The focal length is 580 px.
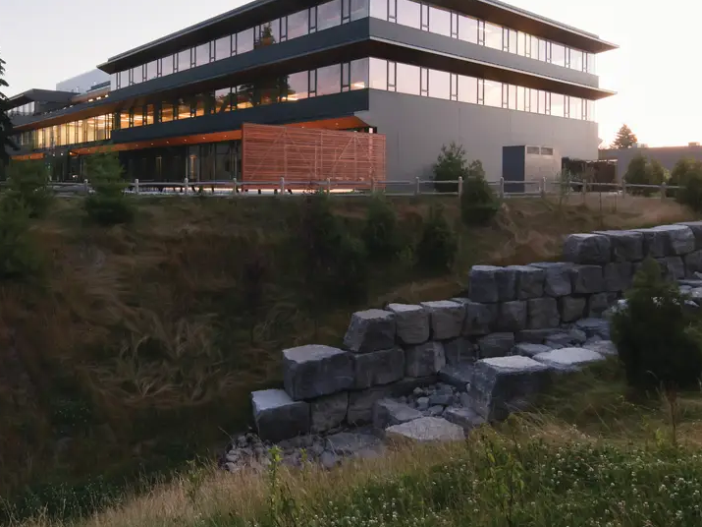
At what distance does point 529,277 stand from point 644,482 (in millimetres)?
10219

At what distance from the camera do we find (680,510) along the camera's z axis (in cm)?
461

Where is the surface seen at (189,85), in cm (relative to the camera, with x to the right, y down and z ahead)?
(-1111, -1228, 3835)

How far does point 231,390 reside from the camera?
12760 millimetres

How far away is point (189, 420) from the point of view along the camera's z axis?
12.0 m

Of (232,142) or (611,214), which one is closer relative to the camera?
(611,214)

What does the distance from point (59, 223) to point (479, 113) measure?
27681 millimetres

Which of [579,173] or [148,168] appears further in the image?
[148,168]

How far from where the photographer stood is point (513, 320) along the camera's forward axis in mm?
15060

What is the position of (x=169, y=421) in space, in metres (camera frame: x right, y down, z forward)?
(-3.81, 3.28, 11.76)

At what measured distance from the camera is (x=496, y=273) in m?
15.0

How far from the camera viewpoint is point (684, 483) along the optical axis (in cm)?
514

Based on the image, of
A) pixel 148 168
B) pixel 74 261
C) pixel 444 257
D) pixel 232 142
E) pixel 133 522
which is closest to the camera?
pixel 133 522

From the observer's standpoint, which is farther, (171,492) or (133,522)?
(171,492)

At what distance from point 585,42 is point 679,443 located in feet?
147

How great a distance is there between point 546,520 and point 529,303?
11008 millimetres

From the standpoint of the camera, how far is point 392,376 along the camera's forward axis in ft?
43.6

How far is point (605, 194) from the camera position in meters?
26.9

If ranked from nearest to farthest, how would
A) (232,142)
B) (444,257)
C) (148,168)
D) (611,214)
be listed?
1. (444,257)
2. (611,214)
3. (232,142)
4. (148,168)

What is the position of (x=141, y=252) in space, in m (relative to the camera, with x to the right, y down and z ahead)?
(-5.65, -0.31, 15.00)

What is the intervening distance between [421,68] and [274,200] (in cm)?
1849

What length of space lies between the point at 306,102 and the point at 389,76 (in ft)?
15.8

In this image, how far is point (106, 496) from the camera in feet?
31.2
